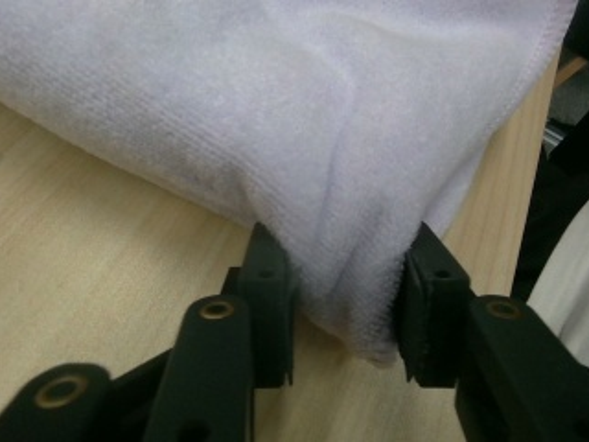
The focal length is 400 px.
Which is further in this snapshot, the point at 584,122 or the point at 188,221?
the point at 584,122

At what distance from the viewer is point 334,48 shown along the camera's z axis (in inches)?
4.91

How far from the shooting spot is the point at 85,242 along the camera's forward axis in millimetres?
114

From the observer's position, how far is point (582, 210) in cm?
22.7

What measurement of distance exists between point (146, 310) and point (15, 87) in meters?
0.064

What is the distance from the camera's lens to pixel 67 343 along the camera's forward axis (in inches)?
4.03

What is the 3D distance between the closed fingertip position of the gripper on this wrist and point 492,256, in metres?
0.059

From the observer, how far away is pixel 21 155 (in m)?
0.119

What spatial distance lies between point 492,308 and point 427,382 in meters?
0.020

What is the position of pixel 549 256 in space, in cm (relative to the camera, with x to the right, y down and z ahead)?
(13.7, 1.9, 21.2)

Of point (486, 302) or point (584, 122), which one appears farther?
point (584, 122)

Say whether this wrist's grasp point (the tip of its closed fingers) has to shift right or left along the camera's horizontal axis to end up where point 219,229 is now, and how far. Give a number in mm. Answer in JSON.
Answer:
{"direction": "left", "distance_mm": 32}

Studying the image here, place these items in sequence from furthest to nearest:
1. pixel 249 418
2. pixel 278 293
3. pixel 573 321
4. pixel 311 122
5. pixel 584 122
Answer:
pixel 584 122 → pixel 573 321 → pixel 311 122 → pixel 278 293 → pixel 249 418

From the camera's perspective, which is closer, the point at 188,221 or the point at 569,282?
the point at 188,221

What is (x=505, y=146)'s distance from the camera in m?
0.156

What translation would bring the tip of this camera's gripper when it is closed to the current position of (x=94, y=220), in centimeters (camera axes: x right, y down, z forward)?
(-7.0, -0.7, 0.5)

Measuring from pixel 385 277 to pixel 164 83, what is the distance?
0.067 meters

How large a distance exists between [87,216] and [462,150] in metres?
0.110

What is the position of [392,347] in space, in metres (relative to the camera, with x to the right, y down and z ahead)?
(0.022, 0.028, 0.090)

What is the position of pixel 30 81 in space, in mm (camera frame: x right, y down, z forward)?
(-61, -32, 92)

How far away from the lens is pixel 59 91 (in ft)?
0.302

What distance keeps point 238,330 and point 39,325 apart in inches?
2.69

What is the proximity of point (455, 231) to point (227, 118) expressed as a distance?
85mm

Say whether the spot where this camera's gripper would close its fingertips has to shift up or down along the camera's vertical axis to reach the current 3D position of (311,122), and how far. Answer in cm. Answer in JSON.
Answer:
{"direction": "up", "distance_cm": 3.0}

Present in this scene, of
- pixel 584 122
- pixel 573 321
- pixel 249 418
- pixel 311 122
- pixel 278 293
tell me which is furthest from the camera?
pixel 584 122

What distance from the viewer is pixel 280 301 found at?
0.247ft

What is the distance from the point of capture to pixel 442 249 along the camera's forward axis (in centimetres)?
8.6
